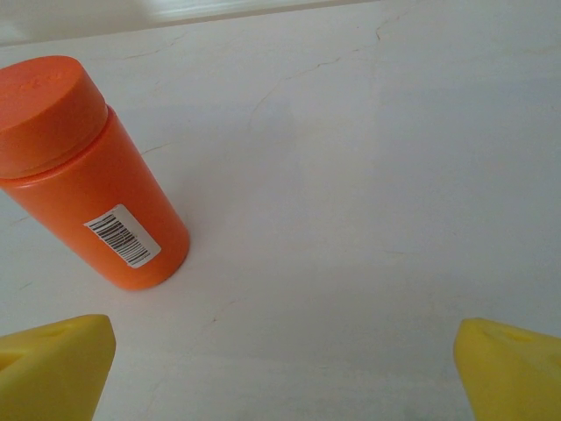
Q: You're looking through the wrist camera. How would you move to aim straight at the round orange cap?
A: Left by 7.5 centimetres / up by 5.2 centimetres.
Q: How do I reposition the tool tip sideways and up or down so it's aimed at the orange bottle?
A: Left by 7.6 centimetres / up by 3.1 centimetres.
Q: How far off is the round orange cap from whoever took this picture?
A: Approximately 11.1 centimetres.
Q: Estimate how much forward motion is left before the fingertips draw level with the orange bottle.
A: Approximately 4.7 centimetres.
